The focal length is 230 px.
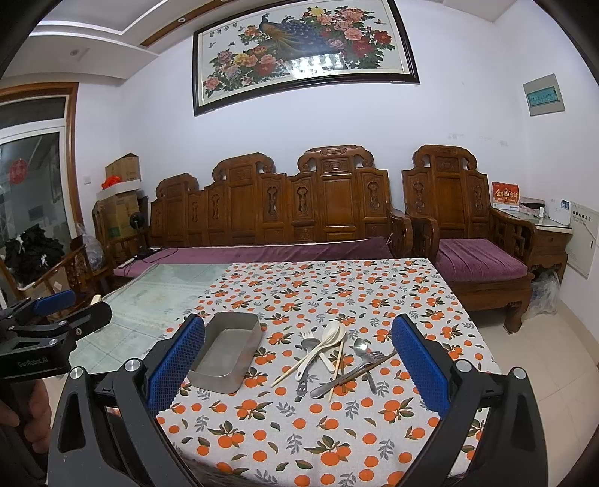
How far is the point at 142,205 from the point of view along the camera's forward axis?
6.404 feet

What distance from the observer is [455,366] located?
6.3 centimetres

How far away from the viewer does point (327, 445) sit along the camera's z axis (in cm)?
25.3

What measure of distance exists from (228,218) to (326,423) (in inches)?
64.25

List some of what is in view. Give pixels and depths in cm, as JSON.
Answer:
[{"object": "empty metal tray", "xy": [225, 352], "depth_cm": 47.8}, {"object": "orange-print tablecloth", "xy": [300, 431], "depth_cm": 28.5}, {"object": "armchair", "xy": [468, 240], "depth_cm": 123.4}]

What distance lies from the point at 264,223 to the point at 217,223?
1.351ft

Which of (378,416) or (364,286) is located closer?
(378,416)

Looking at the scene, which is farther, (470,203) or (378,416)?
(470,203)

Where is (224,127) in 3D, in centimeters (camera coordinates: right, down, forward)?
(-58.7, -100.3, 158.6)

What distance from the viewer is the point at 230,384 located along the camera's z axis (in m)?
0.361

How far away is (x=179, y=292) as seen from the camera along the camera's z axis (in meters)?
0.804

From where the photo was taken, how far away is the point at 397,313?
0.549 metres

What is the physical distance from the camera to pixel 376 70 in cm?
118.9

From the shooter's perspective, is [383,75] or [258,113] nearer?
[383,75]

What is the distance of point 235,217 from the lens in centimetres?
170.2

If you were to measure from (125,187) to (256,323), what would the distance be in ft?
6.831

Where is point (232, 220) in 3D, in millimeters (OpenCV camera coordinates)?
(-501, -249, 1710)

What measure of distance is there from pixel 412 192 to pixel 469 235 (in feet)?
1.699
